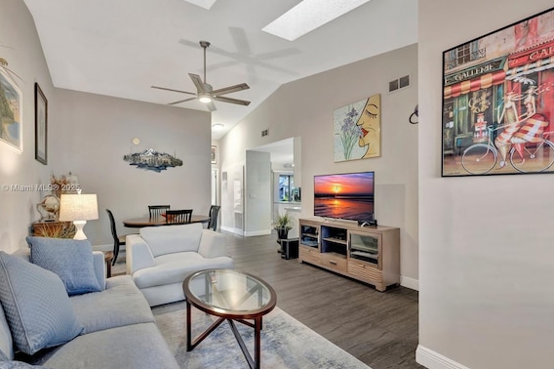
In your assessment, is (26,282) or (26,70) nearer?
(26,282)

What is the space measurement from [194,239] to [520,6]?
3641 mm

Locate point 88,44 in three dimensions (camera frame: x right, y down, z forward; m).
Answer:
(-2.63, -1.94, 3.64)

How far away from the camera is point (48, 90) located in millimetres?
4228

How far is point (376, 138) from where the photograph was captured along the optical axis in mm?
3932

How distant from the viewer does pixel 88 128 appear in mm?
5155

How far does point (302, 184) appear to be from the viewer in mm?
5234

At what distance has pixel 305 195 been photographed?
5202 mm

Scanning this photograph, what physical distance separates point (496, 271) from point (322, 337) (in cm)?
140

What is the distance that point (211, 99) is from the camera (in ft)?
12.2

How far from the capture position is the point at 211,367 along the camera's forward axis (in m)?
1.88

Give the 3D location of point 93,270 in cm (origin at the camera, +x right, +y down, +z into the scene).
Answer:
(-150, 70, 210)

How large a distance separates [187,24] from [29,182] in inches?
102

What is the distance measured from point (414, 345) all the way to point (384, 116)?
2834 millimetres

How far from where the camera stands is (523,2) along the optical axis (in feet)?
5.11

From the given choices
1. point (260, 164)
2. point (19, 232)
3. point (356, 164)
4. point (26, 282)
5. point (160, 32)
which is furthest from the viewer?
point (260, 164)

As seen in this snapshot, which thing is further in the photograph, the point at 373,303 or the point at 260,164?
the point at 260,164

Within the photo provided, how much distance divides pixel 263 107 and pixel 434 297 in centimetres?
539

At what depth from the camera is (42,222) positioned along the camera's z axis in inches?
121

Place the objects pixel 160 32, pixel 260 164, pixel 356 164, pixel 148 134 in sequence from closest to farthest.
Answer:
pixel 160 32 < pixel 356 164 < pixel 148 134 < pixel 260 164

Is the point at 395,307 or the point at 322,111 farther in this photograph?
the point at 322,111

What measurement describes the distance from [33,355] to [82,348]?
21 cm

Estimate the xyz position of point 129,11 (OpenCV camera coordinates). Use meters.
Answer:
(-1.66, -1.93, 2.95)
